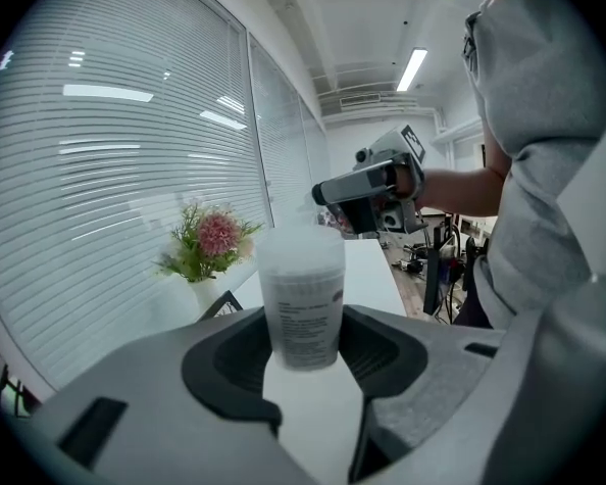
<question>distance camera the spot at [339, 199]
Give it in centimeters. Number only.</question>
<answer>15.1</answer>
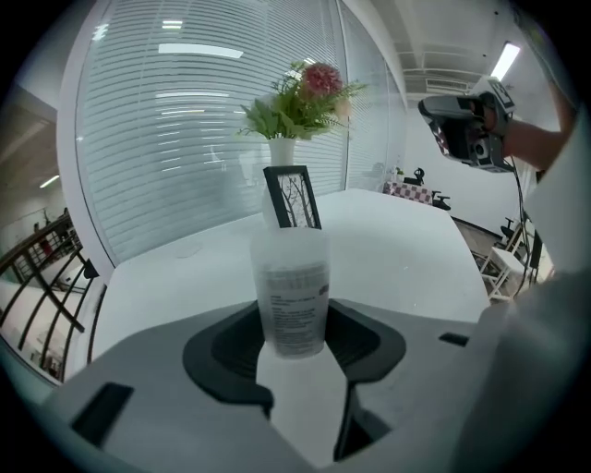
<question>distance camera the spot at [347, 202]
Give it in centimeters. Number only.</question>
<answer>57.9</answer>
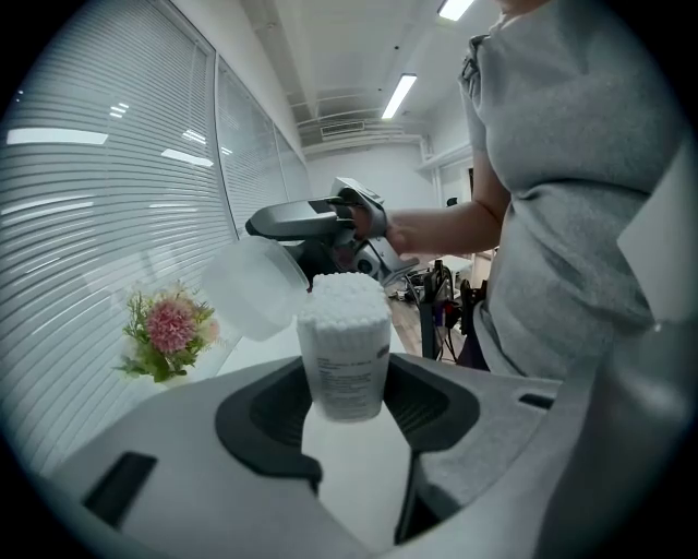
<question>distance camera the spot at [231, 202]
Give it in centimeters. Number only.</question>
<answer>67.8</answer>
